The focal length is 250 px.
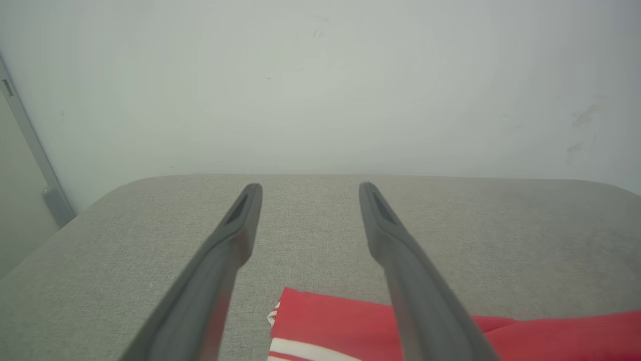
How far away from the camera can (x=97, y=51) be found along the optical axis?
0.52m

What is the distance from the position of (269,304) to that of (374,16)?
0.56 meters

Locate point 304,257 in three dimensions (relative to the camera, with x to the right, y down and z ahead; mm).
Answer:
(-17, 103, 292)

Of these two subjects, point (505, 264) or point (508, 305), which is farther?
point (505, 264)

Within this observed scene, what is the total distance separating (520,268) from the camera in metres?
0.28

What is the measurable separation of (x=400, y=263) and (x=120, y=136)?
772 mm

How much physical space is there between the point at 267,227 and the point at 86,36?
59.6 cm

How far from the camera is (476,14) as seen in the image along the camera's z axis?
1.688 ft

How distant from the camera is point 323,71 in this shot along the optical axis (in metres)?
0.56

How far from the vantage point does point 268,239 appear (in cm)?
31.6

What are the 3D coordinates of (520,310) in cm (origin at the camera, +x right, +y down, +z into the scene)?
(20.2, 14.1, 23.8)

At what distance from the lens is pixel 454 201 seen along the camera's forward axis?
1.338ft

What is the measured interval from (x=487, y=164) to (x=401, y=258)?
0.77 meters

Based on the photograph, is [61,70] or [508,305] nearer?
[508,305]

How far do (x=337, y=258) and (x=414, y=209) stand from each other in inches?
6.43

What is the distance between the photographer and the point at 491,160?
2.244ft

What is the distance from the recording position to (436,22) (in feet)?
1.71

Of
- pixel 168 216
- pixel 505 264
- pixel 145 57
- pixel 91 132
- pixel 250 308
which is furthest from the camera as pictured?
pixel 91 132

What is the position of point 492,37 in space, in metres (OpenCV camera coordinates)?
(0.386, -0.298, 0.537)

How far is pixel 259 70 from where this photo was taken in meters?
0.56

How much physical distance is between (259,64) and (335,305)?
0.51m

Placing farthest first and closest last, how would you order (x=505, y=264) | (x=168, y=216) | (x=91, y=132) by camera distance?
(x=91, y=132) > (x=168, y=216) > (x=505, y=264)

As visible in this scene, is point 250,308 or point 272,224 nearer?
point 250,308
